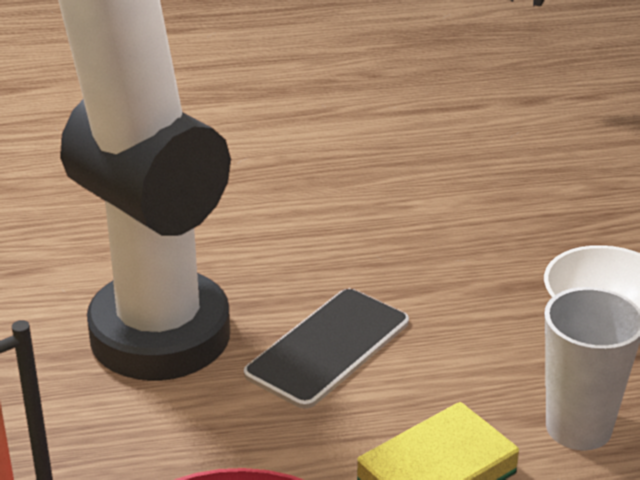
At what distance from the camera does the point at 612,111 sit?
1510mm

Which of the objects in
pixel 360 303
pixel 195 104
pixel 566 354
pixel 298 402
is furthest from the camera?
pixel 195 104

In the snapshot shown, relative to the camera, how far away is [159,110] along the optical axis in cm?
102.9

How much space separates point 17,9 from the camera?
67.59 inches

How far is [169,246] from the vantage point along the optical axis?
1100 millimetres

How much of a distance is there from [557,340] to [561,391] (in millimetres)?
49

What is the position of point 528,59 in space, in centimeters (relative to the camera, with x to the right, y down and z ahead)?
(24.0, -20.8, 160.9)

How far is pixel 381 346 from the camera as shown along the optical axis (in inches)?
46.34

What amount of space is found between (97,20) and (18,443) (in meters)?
0.34

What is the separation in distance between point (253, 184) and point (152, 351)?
0.31 metres

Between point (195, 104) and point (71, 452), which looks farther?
point (195, 104)

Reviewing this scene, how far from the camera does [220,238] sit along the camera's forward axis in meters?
1.31

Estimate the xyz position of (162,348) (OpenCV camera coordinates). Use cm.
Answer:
(-12.7, 8.8, 112.7)

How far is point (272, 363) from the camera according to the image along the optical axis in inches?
45.34

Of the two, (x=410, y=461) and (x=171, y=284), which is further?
(x=171, y=284)

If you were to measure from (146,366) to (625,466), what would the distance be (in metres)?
0.39

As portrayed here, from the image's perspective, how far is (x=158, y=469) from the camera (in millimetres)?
1062
